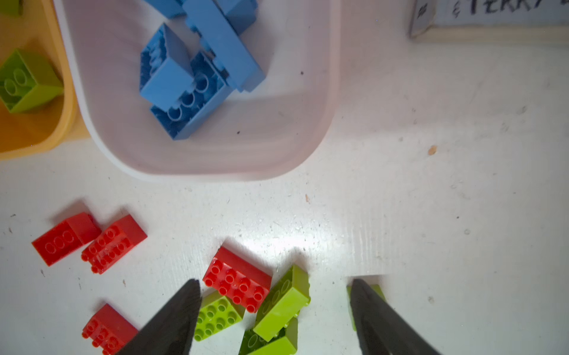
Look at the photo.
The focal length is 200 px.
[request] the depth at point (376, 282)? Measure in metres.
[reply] 0.197
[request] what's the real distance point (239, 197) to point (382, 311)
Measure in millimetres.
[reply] 150
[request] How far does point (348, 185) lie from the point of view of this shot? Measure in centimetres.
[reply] 18.1
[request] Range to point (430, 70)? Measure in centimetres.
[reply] 15.3
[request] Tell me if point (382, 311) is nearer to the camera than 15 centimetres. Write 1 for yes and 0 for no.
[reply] 1
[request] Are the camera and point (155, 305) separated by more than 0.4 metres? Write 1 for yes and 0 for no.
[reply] 0
